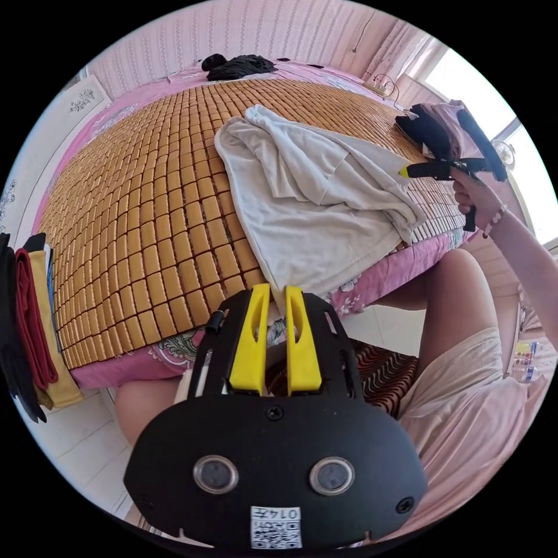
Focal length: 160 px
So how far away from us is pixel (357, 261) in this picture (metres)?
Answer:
Roughly 0.193 metres from the viewpoint.
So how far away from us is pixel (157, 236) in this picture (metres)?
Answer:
Roughly 0.165 metres from the viewpoint.
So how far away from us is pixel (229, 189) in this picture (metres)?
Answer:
Roughly 0.186 metres from the viewpoint.
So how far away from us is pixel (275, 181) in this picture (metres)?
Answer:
Roughly 0.183 metres from the viewpoint.
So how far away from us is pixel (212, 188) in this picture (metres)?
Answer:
Roughly 0.183 metres from the viewpoint.
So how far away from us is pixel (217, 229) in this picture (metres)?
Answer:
Roughly 0.175 metres from the viewpoint.
